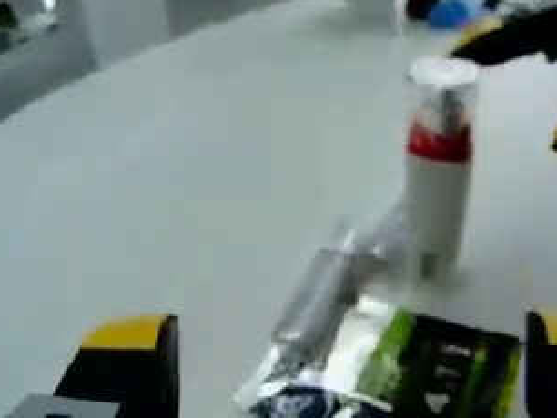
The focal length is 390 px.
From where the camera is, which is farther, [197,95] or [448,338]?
[197,95]

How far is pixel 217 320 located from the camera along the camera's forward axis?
284mm

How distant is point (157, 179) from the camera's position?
1.499 ft

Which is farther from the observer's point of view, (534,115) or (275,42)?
(275,42)

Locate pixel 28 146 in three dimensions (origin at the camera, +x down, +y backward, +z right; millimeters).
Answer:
(-98, -622, -485)

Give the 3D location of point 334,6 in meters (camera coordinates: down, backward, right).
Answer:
(-0.685, -1.173, 0.175)

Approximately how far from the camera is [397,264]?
270mm

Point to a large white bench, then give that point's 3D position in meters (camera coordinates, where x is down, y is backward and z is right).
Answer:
(137, 199), at (-0.008, -0.430, -0.164)

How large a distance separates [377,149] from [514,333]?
0.876ft

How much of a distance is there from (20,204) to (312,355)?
17.97 inches

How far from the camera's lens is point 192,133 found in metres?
0.536

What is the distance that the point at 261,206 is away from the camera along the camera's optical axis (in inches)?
15.17

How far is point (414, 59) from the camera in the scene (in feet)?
2.152

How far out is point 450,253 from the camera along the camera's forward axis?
23.9cm

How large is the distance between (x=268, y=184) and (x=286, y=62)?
16.14 inches

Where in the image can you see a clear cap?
[443,91]

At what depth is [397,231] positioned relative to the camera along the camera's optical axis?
286 millimetres

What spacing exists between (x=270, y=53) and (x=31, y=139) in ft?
1.777

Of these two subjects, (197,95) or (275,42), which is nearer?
(197,95)
